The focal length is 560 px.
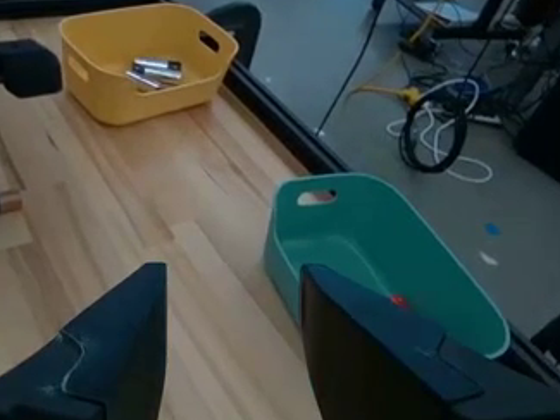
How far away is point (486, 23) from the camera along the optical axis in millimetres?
3029

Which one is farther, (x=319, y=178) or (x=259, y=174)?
(x=259, y=174)

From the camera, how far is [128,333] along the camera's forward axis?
0.236ft

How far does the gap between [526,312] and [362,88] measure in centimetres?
114.6

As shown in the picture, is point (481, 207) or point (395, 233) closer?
point (395, 233)

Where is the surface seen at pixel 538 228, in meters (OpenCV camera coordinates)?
(0.869, 0.059, 2.112)

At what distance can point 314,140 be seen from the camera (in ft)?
1.703

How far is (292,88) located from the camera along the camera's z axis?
2.352 meters

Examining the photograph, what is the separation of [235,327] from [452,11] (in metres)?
3.129

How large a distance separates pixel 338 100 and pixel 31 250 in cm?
210.9

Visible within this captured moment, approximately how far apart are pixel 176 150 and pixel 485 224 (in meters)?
1.738

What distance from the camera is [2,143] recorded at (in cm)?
41.7

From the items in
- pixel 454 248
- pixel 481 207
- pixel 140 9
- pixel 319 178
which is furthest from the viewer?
pixel 481 207

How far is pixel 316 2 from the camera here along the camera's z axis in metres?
3.119

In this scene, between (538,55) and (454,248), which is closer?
(454,248)

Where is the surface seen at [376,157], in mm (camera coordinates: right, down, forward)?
(342, -195, 2155)

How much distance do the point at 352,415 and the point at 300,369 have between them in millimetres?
284

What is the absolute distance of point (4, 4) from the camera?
21.30 inches

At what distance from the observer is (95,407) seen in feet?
0.179

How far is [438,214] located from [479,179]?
1.108ft

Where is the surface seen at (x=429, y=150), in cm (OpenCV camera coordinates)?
(54.8, -22.6, 223.6)

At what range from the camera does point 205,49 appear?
1.812ft

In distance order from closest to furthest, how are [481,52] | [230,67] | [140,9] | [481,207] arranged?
1. [140,9]
2. [230,67]
3. [481,207]
4. [481,52]
